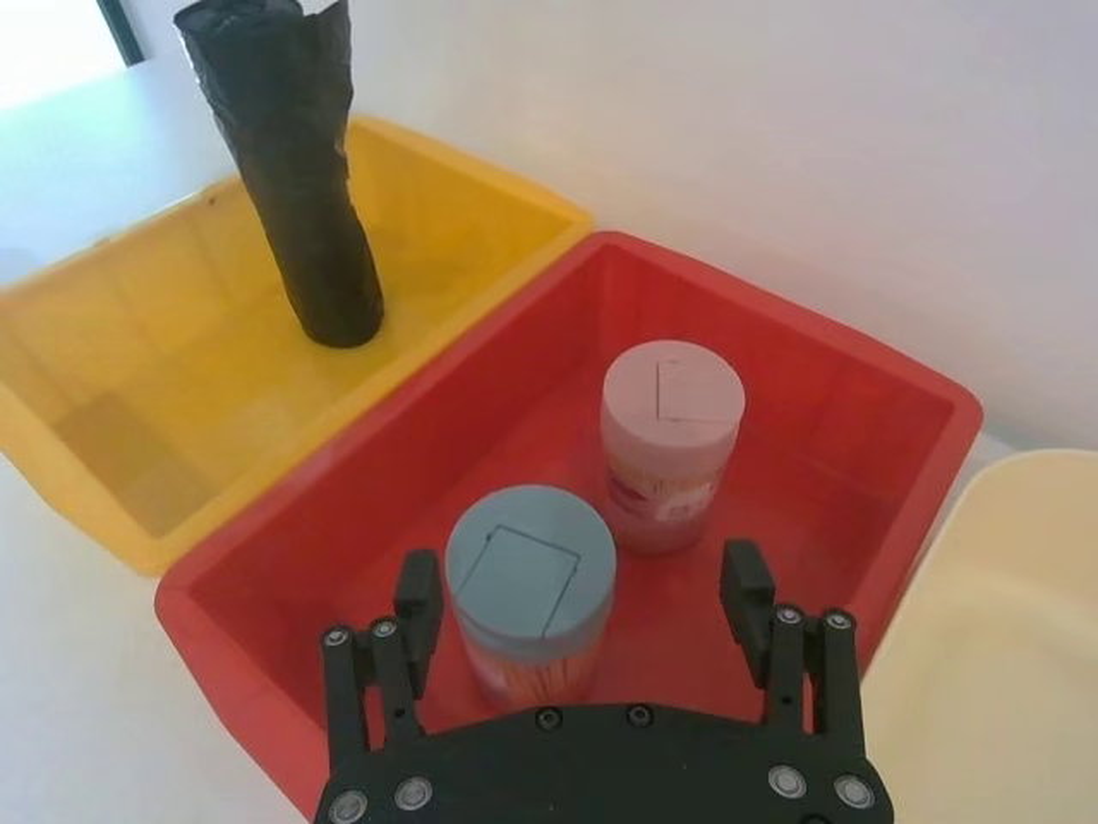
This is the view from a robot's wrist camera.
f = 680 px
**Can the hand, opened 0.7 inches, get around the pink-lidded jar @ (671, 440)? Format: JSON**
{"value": false}

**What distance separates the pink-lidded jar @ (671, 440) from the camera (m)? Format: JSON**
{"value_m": 0.225}

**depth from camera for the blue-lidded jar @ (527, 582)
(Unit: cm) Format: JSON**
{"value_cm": 19.1}

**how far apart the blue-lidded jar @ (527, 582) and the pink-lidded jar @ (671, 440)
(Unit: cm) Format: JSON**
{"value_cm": 7.0}

